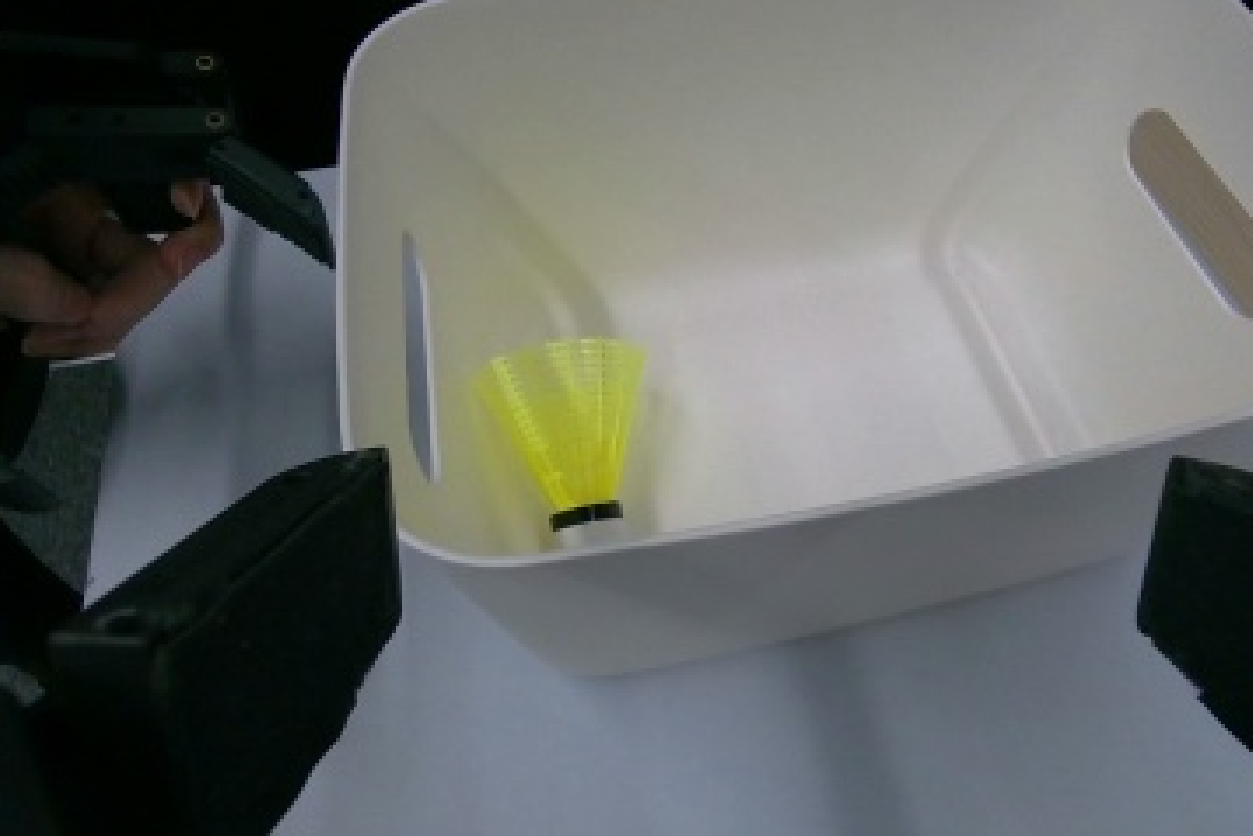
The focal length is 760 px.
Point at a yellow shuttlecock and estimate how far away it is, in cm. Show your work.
Position in the image: (568, 424)
Opposite edges: (553, 341), (593, 508)
Apparent span = sqrt((593 - 553)^2 + (508 - 341)^2) = 172 px
Actual span: about 6.0 cm
Depth = focal length * actual span / apparent span = 760 * 6.0 / 172 = 26.5 cm
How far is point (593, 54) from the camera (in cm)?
25.4
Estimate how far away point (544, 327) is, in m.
0.332
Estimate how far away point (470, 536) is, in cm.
21.5
